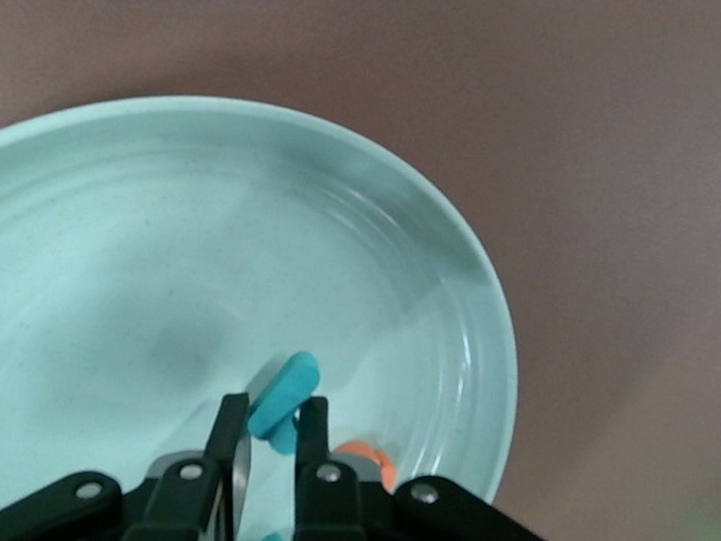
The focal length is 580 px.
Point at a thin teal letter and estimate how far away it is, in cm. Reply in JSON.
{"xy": [285, 399], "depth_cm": 14.8}
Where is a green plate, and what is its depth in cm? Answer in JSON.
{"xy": [14, 251], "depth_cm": 13.8}
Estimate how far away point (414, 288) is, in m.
0.172
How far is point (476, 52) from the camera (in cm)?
16.9
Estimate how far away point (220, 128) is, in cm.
13.2
